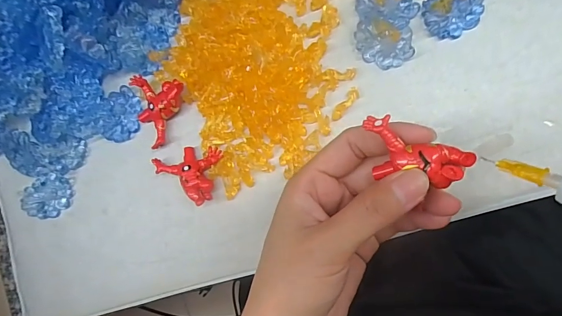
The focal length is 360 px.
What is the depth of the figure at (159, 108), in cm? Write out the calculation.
Edge pixels: (135, 75), (155, 149)
Real span ≈ 5.2 cm
Span in the image = √((155 − 135)² + (149 − 75)²) = 77 px
Distance from the camera = focal length × real span / span in the image = 360 × 5.2 / 77 = 24.3 cm
